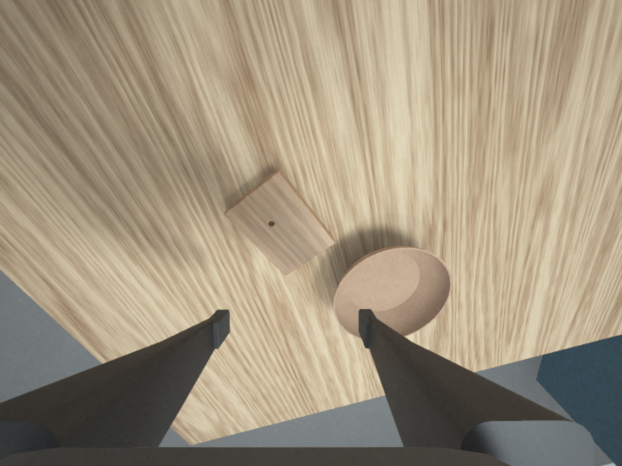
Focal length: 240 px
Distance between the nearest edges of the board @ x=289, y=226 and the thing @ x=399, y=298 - 0.7 inches
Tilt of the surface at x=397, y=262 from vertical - 90°
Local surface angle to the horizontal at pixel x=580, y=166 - 0°
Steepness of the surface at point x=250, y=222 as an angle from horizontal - 0°
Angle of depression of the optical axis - 63°
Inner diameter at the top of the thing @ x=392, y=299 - 3.4 inches
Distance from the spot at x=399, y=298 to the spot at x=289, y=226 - 4.5 inches
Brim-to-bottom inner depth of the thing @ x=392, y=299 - 0.7 inches
